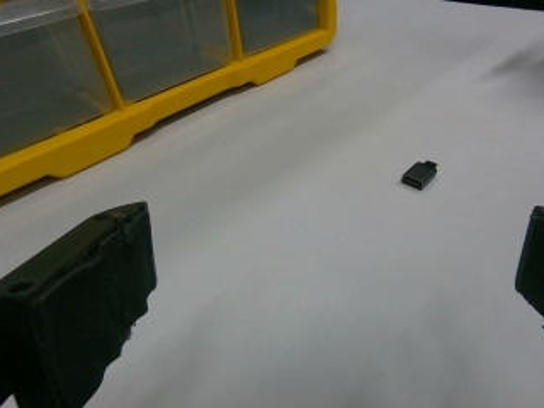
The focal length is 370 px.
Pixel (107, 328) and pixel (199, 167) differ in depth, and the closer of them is pixel (107, 328).
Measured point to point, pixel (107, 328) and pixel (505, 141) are 275 mm apart.
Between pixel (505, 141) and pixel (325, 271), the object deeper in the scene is pixel (505, 141).
